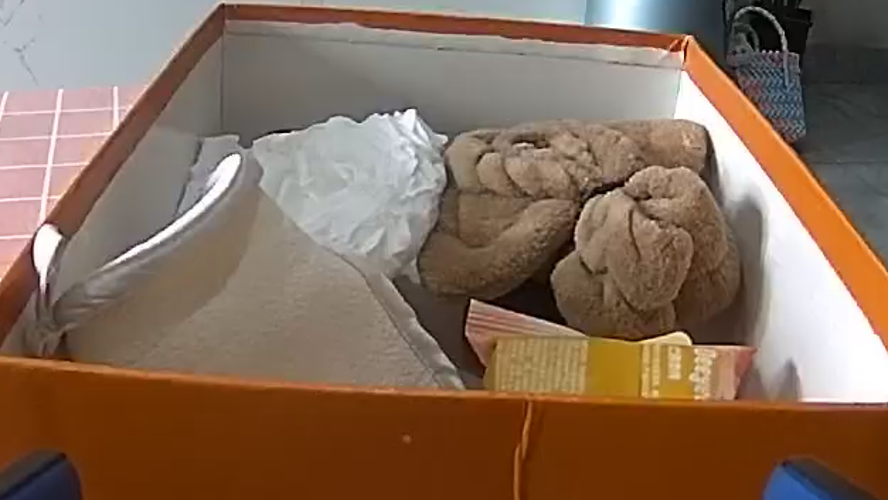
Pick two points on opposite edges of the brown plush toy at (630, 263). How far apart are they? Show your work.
Real size ~ 6.4 cm
Endpoints: (554, 294), (726, 225)
Size in the image = sqrt((726 - 554)**2 + (294 - 225)**2) = 185 px
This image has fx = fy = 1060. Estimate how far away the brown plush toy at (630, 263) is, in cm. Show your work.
Distance from the camera = focal length * real size / size in the image = 1060 * 6.4 / 185 = 36.7 cm
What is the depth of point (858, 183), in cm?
177.0
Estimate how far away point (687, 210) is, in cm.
35.1
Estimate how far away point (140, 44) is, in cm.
165.0
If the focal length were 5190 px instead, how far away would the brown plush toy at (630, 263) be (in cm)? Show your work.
Distance from the camera = focal length * real size / size in the image = 5190 * 6.4 / 185 = 179.5 cm
